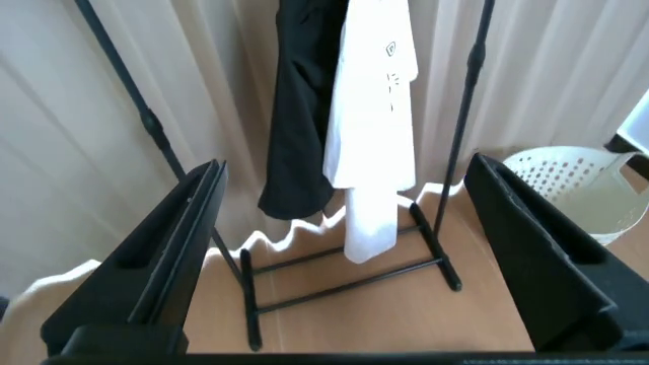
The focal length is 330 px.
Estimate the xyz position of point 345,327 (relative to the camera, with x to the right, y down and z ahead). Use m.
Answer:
(0.083, 0.526, 1.165)

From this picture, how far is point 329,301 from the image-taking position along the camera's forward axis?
4.035 ft

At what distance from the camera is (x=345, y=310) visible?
1203 mm

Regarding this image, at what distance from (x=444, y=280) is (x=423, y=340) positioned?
24.3 cm

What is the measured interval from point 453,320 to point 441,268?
195 millimetres

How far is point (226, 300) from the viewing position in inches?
49.37

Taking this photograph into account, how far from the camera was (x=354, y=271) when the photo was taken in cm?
128.0

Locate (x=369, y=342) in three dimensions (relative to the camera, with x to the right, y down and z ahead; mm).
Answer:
(165, 559, 1127)

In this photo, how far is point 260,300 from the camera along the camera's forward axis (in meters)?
1.251

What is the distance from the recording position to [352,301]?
1.222 m

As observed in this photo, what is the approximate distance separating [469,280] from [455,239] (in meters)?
0.177

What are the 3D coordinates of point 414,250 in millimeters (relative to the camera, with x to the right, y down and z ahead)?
(372, 280, 1316)

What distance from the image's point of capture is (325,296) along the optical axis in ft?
4.063

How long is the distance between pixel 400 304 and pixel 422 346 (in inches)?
6.16

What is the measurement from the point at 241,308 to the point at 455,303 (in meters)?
0.795

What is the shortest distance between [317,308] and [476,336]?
0.558 m

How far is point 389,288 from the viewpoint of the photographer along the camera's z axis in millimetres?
1240

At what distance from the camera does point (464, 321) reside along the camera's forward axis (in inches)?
44.69
